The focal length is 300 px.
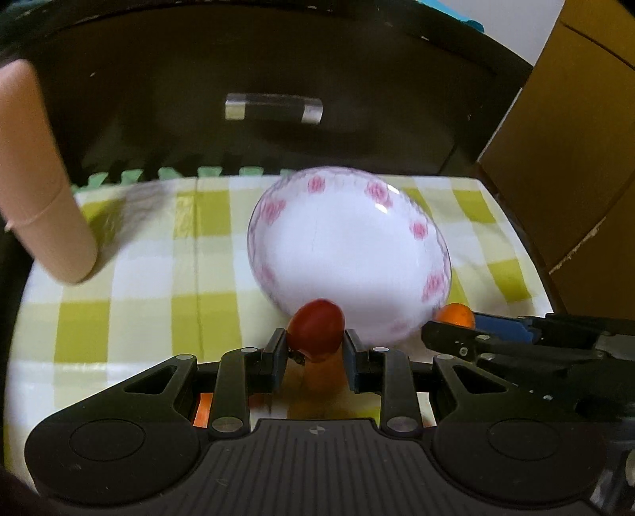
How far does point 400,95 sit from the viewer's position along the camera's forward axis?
0.832ft

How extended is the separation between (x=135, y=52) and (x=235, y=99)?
107 mm

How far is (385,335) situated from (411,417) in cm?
15.7

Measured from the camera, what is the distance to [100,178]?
0.255m

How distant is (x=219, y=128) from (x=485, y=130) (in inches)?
12.12

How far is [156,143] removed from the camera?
0.252 metres

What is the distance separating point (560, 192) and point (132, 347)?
2.905ft

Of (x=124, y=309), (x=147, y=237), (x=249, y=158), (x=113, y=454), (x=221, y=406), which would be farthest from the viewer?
(x=249, y=158)

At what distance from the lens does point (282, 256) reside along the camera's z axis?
9.76 inches

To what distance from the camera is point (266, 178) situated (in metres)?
0.301

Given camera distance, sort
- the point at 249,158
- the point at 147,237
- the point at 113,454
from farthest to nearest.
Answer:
the point at 249,158, the point at 147,237, the point at 113,454

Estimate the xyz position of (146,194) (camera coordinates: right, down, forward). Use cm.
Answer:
(-17.3, -7.6, 25.8)

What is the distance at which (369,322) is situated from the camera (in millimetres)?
236

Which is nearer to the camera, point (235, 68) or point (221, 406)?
point (221, 406)

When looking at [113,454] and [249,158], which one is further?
[249,158]

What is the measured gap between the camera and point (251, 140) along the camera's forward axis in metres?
0.277

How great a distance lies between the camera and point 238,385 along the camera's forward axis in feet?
0.261

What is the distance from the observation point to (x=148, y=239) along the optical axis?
23.6 cm

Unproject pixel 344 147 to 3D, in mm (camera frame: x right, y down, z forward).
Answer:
(29, -133, 305)

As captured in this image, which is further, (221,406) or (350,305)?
(350,305)

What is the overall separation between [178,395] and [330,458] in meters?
0.046

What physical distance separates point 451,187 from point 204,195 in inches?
11.94

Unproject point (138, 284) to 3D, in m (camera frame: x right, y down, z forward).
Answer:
(-0.148, 0.013, 0.214)
